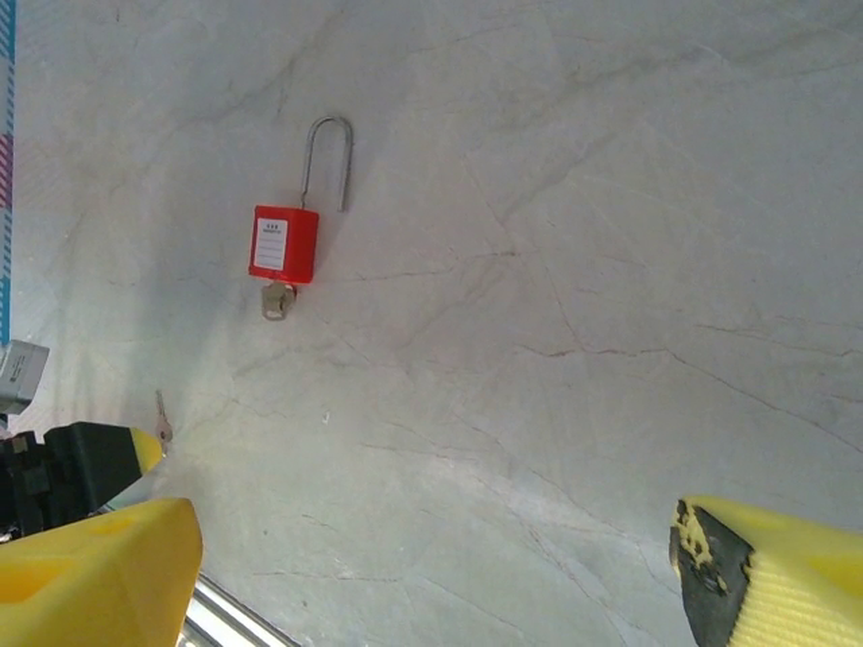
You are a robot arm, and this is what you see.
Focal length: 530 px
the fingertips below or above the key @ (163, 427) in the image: below
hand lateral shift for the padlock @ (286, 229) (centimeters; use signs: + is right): -8.6
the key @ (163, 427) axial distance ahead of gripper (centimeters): 28.8
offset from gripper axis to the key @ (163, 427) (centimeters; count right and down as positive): (-22.1, 19.9)
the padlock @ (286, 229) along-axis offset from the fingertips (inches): 9.6
